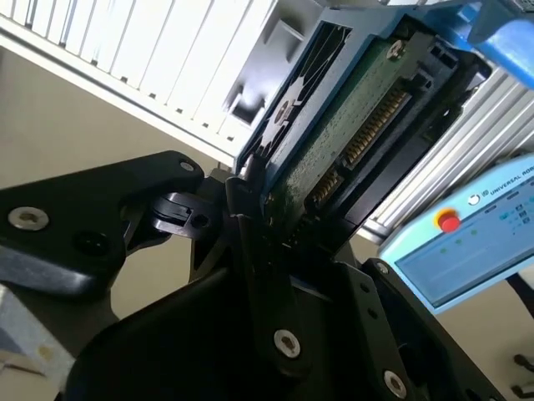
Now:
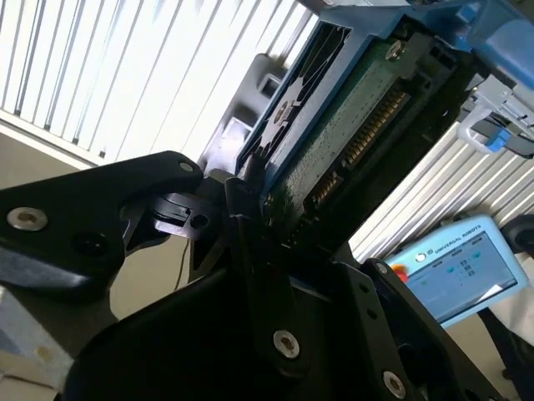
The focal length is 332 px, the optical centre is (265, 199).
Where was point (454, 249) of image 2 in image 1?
[510, 190]
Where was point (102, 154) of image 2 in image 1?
[124, 79]
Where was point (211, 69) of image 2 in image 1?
out of view
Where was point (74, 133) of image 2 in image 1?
[92, 55]
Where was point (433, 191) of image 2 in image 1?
[490, 124]
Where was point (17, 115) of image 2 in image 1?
[29, 28]
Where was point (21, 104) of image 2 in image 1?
[32, 17]
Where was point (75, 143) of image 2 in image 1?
[94, 64]
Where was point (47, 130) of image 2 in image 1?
[63, 48]
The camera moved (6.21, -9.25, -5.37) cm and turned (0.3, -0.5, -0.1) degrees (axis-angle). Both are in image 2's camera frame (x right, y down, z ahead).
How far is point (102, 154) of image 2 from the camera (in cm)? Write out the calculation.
Same point in image 1: (124, 79)
Lens distortion: small
Without the rotation = (124, 79) rotated by (-0.3, 0.5, 0.1) degrees = (128, 81)
Disparity in y = 81 - 154 = -73 px
Pixels from centre = 81 - 199 = -118 px
Depth = (focal length × move down - pixels from centre × move ahead) / disparity = (332 × (-9.25) - (-118) × (-5.37)) / (-73) = (-3071 - 633.66) / (-73) = -3704.66 / (-73) = 50.7 cm
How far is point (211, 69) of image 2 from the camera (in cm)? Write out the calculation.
Same point in image 1: out of view, so can't triangulate
Depth ≈ 43.3 cm
